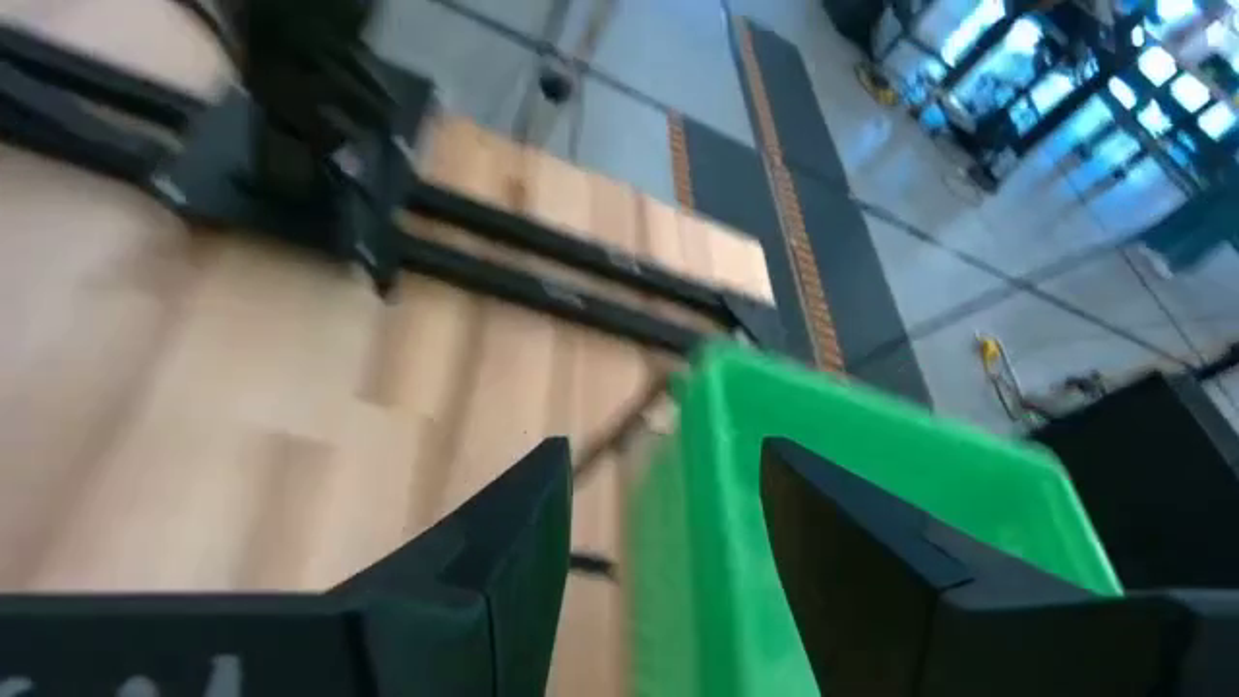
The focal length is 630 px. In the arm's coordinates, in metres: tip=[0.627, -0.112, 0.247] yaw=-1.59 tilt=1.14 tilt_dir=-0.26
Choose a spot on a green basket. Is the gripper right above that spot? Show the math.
Green basket: pixel (717, 641)
Going straight down, the gripper lands: below the image
Gap right in the image: about 0.033 m
Gap up in the image: about -0.016 m, ignoring height (the point only appears above the landing spot because of the viewpoint)
Image right, in the arm's axes = (cos(yaw), sin(yaw)) = (cos(-1.59), sin(-1.59)) = (-0.019, -1.000)
Image up, in the arm's axes = (-sin(yaw), cos(yaw)) = (1.000, -0.019)
Move = gap right * image right + gap up * image up = 0.033 * (-0.019, -1.000) + (-0.016) * (1.000, -0.019) = (-0.017, -0.033) m
New position = tip + move = (0.627, -0.112) + (-0.017, -0.033) = (0.610, -0.145) m
Length of the move = sqrt((-0.017)^2 + (-0.033)^2) = 0.037 m
Lined up (within 0.02 m)? 0.037 >= 0.02, so no
